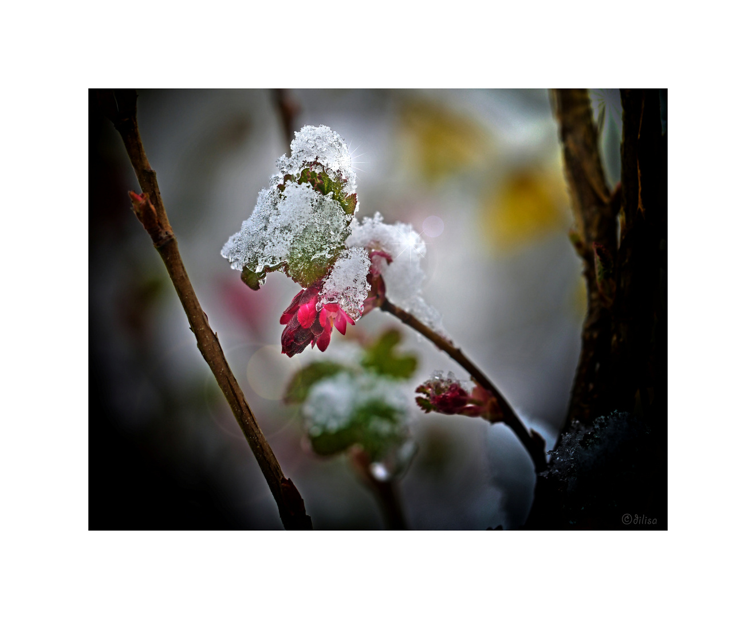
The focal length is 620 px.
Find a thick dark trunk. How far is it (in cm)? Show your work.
Position in the image: (616, 329)
Opposite edges: (607, 526), (628, 90)
Apparent span = √((628 − 607)² + (526 − 90)²) = 437 px
True span ≈ 11.1 cm
Distance from the camera = focal length × true span / apparent span = 620 × 11.1 / 437 = 15.7 cm
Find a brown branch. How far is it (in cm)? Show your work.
Position in the image: (192, 309)
Opposite edges: (107, 91), (295, 527)
Apparent span = √((295 − 107)² + (527 − 91)²) = 475 px
True span ≈ 9.4 cm
Distance from the camera = focal length × true span / apparent span = 620 × 9.4 / 475 = 12.3 cm
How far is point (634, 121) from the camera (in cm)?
15.4
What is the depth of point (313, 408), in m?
0.163
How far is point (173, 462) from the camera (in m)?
0.166
